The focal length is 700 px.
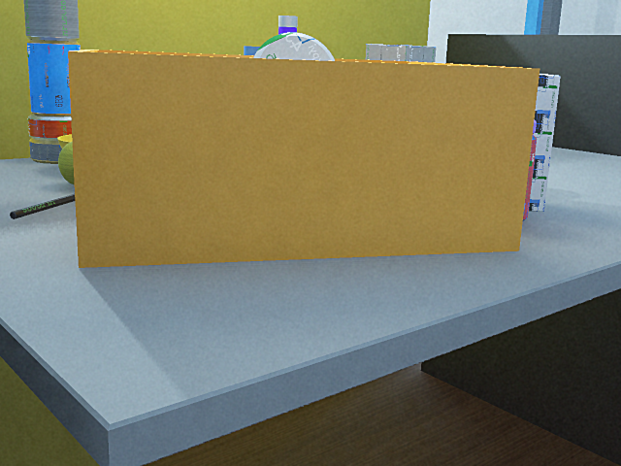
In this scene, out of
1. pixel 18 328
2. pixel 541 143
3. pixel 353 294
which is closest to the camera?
pixel 18 328

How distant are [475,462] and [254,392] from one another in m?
1.218

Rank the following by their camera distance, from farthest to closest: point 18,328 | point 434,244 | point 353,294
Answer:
point 434,244
point 353,294
point 18,328

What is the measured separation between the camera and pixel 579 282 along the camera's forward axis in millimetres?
606

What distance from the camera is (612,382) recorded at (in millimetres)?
1473

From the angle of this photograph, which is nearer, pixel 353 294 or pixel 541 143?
pixel 353 294

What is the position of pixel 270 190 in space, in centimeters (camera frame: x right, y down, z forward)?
(-3.4, -3.6, 59.3)

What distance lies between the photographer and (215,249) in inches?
23.42

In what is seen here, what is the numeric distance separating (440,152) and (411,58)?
0.342m

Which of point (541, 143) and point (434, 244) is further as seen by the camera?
point (541, 143)

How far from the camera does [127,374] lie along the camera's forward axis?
39.1cm

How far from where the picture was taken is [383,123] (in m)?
0.603

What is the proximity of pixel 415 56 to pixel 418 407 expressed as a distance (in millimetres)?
1024

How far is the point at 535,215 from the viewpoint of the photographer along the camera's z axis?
0.833 metres

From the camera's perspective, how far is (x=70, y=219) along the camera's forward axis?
72.9 centimetres

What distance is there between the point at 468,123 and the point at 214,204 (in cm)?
23.5

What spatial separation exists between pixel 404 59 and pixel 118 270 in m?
0.512

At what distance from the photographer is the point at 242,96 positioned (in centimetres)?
56.8

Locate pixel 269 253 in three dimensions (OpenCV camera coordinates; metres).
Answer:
(-0.036, 0.018, 0.607)

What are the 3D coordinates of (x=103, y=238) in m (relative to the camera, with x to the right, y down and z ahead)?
(-0.168, 0.004, 0.570)

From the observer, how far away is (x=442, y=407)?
1708mm

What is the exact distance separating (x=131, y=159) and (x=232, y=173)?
81mm
